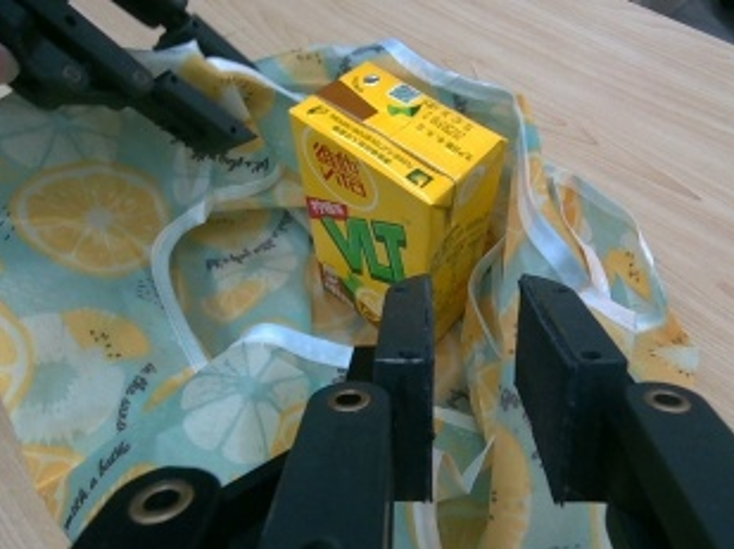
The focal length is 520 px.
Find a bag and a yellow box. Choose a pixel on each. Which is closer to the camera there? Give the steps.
Bag: pixel (119, 245), depth ≈ 22.0 cm
Yellow box: pixel (400, 160), depth ≈ 16.1 cm
Compare the depths: 16.1 < 22.0
Closer: yellow box
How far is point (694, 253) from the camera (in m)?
0.287
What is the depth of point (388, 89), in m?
0.177
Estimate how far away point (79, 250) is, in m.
0.209
